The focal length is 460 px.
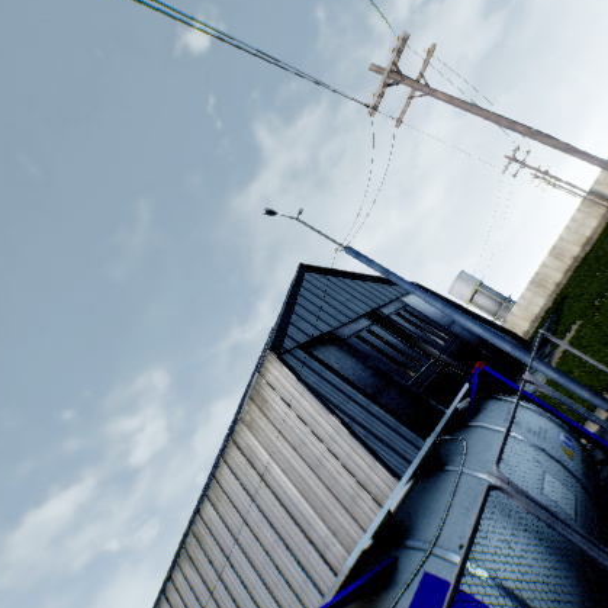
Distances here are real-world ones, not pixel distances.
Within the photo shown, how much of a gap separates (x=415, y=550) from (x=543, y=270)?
192ft

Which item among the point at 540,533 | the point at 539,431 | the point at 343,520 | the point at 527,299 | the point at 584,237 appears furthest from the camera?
the point at 527,299

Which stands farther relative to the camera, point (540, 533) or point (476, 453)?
point (476, 453)

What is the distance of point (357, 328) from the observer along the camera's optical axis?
95.3ft

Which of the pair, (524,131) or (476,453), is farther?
(524,131)

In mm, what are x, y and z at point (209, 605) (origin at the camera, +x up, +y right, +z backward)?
(-16730, -5119, -27156)

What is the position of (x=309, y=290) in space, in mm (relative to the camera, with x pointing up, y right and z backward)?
(957, 518, -31690)

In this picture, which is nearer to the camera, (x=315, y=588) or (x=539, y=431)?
(x=539, y=431)

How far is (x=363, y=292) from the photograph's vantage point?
35.4m

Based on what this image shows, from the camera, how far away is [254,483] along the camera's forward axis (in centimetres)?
2396

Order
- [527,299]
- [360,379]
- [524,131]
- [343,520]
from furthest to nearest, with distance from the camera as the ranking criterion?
1. [527,299]
2. [360,379]
3. [343,520]
4. [524,131]

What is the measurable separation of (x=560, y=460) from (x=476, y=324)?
5.17 metres

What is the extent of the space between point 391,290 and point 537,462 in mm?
32472

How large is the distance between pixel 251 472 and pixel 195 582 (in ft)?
30.3

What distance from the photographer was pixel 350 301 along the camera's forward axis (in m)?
32.9

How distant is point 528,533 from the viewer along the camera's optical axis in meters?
5.38

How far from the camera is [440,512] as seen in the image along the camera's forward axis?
5439mm

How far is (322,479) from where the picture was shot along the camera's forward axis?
68.2ft

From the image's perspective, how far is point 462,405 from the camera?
884cm

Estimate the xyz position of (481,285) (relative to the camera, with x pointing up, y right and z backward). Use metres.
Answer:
(2.87, 26.21, -66.71)

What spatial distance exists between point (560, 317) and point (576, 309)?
22.9ft

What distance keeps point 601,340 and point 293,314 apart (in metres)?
16.3

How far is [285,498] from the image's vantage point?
22.5 meters
